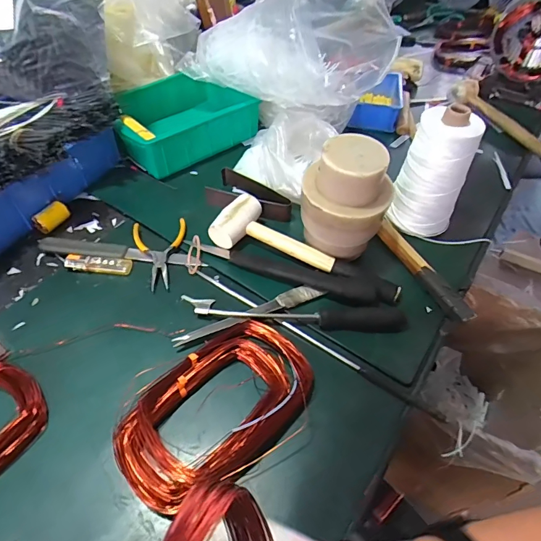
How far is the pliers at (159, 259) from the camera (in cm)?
54.7
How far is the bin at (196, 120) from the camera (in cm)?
71.2
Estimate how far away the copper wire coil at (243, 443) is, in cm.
40.2
